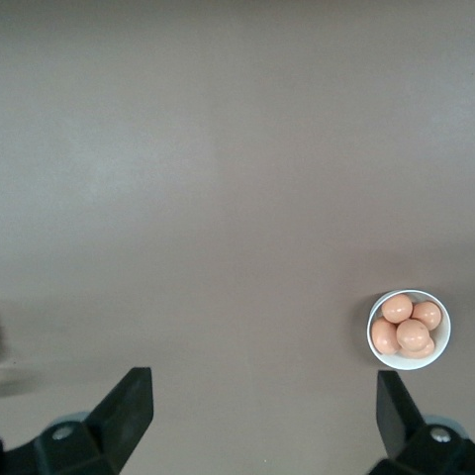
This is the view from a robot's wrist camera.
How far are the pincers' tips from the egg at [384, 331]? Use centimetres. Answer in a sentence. The egg at [384, 331] is located 40.6 cm from the end effector's fingertips.
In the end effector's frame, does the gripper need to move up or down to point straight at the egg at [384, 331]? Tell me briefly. Shift down.
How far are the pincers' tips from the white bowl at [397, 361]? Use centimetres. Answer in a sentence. The white bowl is located 43.0 cm from the end effector's fingertips.
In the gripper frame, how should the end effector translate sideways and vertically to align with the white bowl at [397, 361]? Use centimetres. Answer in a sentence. It's 16.3 cm right and 15.9 cm down in the gripper's frame.
